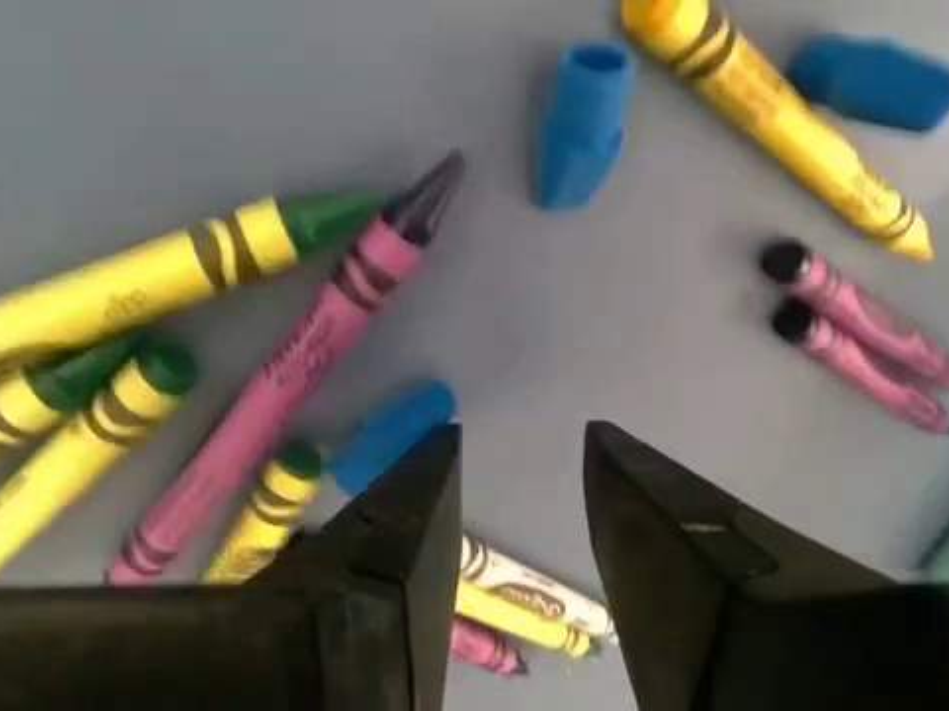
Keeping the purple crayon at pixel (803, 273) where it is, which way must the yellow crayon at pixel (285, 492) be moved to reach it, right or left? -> Right.
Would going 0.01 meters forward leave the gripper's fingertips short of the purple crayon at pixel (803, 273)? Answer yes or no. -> Yes.
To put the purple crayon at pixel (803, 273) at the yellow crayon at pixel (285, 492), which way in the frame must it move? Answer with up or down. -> Down.
